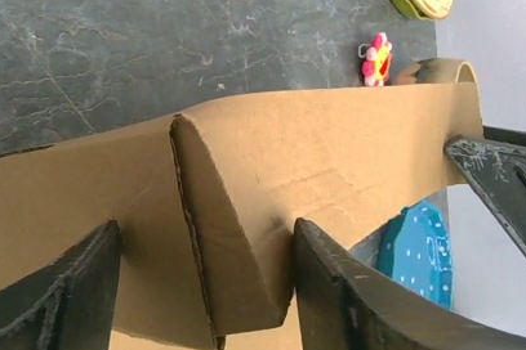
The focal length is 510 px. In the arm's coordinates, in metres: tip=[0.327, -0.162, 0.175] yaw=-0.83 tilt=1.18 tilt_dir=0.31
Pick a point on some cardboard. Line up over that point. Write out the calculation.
Cardboard: pixel (205, 185)
Going straight down, the gripper lands at: (205, 228)
Offset right in the picture ≈ -0.020 m
Offset up in the picture ≈ 0.011 m
Picture right, in the arm's axes = (cos(yaw), sin(yaw)) = (cos(-0.83), sin(-0.83)) = (0.675, -0.738)
Picture up, in the arm's axes = (-sin(yaw), cos(yaw)) = (0.738, 0.675)
Move = offset right · picture right + offset up · picture up = -0.020 · (0.675, -0.738) + 0.011 · (0.738, 0.675) = (-0.005, 0.022) m
Goal = tip + move = (0.327, -0.162) + (-0.005, 0.022) = (0.322, -0.140) m
Distance to move = √((-0.005)² + 0.022²) = 0.023 m
Lined up before the move (within 0.02 m)? 0.023 ≥ 0.02, so no
